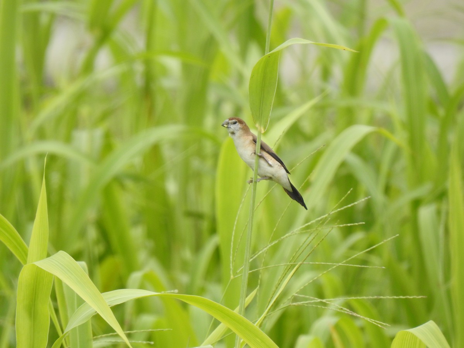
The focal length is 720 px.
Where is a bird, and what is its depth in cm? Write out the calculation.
Location: (265, 157)
Edges: (226, 119), (307, 209)
Size in pixels = √((307 - 226)² + (209 - 119)²) = 121 px
Actual size ≈ 11.0 cm
Distance from the camera = focal length · actual size / size in pixels = 720 · 11.0 / 121 = 65.5 cm
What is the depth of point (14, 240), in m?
0.640
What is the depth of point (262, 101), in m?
0.583
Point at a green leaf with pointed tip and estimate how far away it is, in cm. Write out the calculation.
Location: (269, 81)
Edges: (251, 111), (303, 38)
Size in pixels = √((303 - 251)² + (111 - 38)²) = 90 px
Actual size ≈ 7.1 cm
Distance from the camera = focal length · actual size / size in pixels = 720 · 7.1 / 90 = 56.8 cm
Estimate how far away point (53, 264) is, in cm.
58.7
